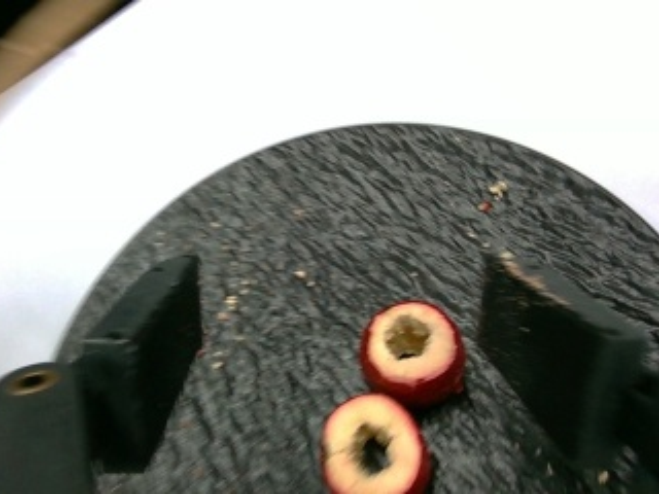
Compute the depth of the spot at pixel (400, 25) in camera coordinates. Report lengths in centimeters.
The depth is 27.9 centimeters.

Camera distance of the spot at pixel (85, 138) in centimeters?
Roughly 30.0 centimeters.

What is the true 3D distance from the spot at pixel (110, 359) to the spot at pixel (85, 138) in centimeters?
Close to 28.8 centimeters.

